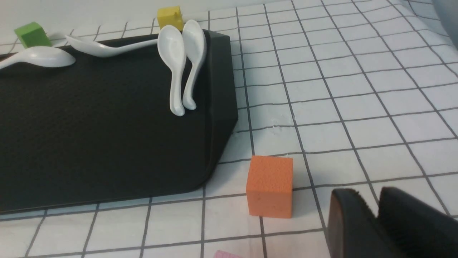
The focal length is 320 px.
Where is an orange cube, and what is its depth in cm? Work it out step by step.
Pixel: (270, 186)
Edges: (268, 217), (270, 156)
Span in pixels = √((270 − 268)² + (217 − 156)²) = 61 px
Actual span ≈ 4.7 cm
Distance = focal length × actual span / span in pixels = 320 × 4.7 / 61 = 24.7 cm
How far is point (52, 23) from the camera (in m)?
0.539
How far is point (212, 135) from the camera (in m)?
0.298
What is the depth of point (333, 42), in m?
0.429
